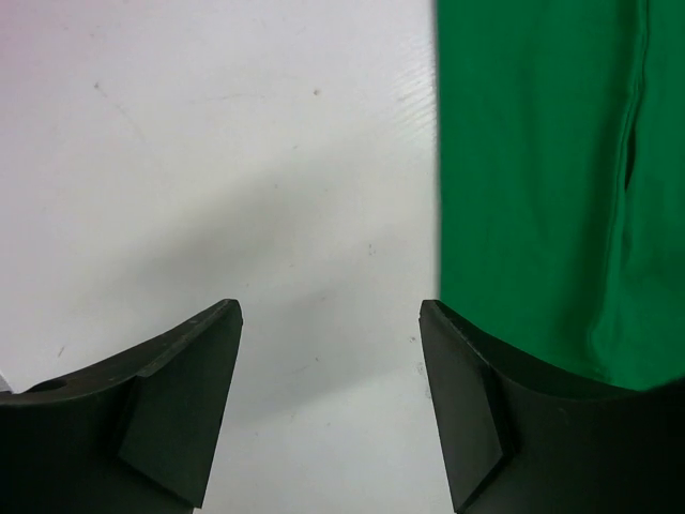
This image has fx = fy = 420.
* **pixel <127, 398> depth estimate:** 7.4 centimeters
* **distance from camera to pixel <282, 242>:** 24.5 centimeters
* **depth of pixel <397, 159>:** 22.7 centimeters
* **measured depth of pixel <337, 130>:** 22.6 centimeters
* **depth reading for pixel <202, 94>:** 22.8 centimeters
* **distance from camera to pixel <237, 495>:** 29.3 centimeters
* **pixel <353, 72> camera range:** 21.8 centimeters
